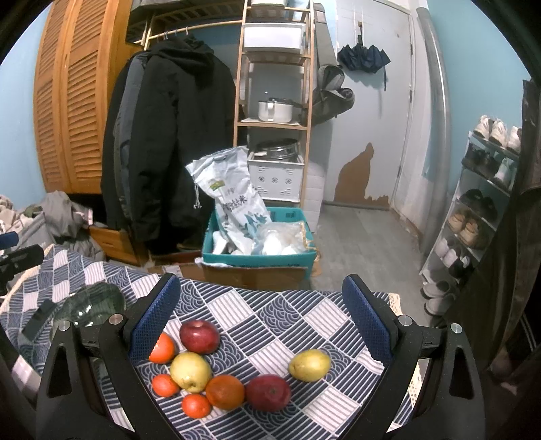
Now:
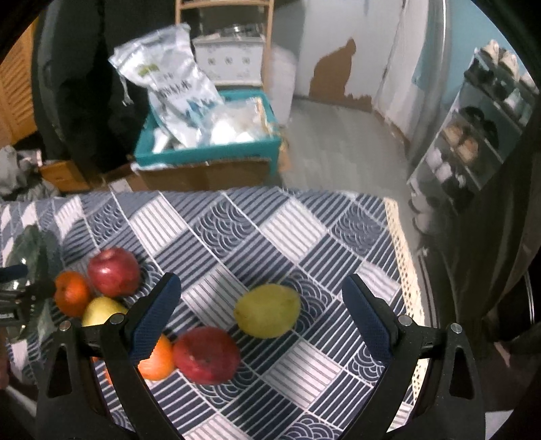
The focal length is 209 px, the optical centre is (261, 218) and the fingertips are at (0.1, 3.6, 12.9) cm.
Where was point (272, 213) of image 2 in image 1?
[312, 307]
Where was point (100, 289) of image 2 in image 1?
[189, 347]
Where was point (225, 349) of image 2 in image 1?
[283, 386]
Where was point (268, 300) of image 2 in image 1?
[312, 356]
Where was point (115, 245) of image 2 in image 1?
[196, 318]
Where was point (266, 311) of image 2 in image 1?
[309, 362]
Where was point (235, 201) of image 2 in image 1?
[288, 299]
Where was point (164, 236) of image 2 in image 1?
[235, 317]
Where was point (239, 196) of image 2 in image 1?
[291, 296]
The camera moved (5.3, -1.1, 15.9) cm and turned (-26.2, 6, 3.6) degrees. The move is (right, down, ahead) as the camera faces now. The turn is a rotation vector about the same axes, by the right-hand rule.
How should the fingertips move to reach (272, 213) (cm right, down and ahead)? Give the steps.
Same point in image 1: (312, 307)
Lens distortion: too large to triangulate
Estimated depth ≈ 30.8 cm
Right of the camera = (x - centre x) × depth / focal length = (272 - 261) × 30.8 / 209 = 1.6 cm
Down from the camera = (y - centre y) × depth / focal length = (213 - 218) × 30.8 / 209 = -0.7 cm
Offset = (right, down, depth) - fingertips = (1.6, -0.7, 30.8) - (0.1, 3.6, 12.9) = (1.5, -4.3, 17.9) cm
Would the fingertips close on that exact spot? no
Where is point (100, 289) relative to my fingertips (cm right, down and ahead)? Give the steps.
Same point in image 1: (189, 347)
Lens distortion: too large to triangulate
Estimated depth ≈ 19.2 cm
Right of the camera ≈ -20.0 cm
Down from the camera ≈ 8.7 cm
Offset = (right, down, depth) - fingertips = (-20.0, 8.7, 19.2) - (0.1, 3.6, 12.9) = (-20.1, 5.1, 6.3) cm
Would the fingertips close on that exact spot? no
